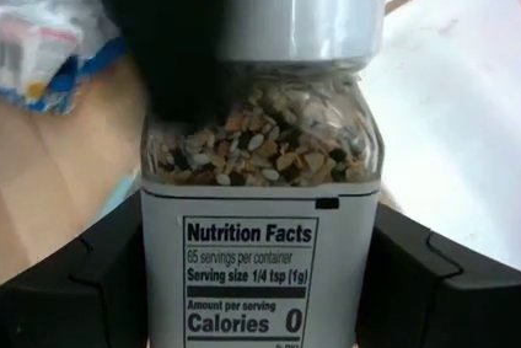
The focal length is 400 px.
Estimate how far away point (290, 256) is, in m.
0.066
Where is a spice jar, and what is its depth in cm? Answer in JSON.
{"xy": [261, 183], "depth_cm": 6.3}
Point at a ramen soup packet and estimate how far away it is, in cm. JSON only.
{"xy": [50, 41], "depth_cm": 25.8}
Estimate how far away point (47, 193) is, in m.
0.292
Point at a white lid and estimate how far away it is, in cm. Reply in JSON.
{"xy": [305, 11], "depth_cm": 5.4}
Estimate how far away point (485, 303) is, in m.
0.055
